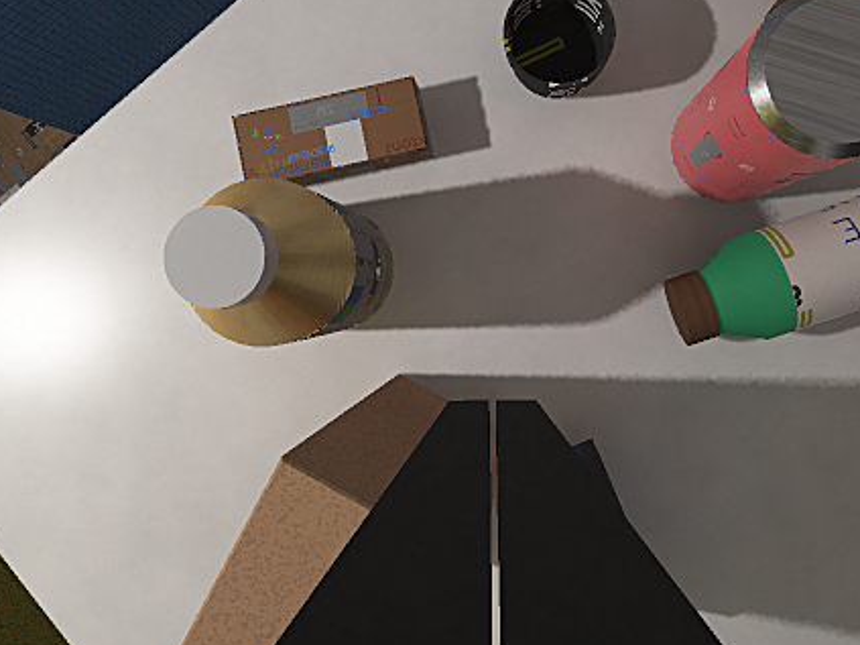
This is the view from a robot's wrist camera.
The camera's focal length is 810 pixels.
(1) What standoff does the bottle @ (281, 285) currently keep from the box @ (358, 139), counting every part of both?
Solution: approx. 1.2 cm
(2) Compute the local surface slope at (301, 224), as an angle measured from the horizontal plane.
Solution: approx. 61°
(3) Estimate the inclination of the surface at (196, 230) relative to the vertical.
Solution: approx. 90°
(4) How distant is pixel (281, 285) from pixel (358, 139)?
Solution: approx. 12.0 cm
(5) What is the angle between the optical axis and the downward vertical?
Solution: approx. 7°
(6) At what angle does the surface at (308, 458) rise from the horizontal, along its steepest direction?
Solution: approx. 89°
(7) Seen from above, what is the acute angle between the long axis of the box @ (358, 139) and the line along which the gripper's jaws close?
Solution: approx. 11°
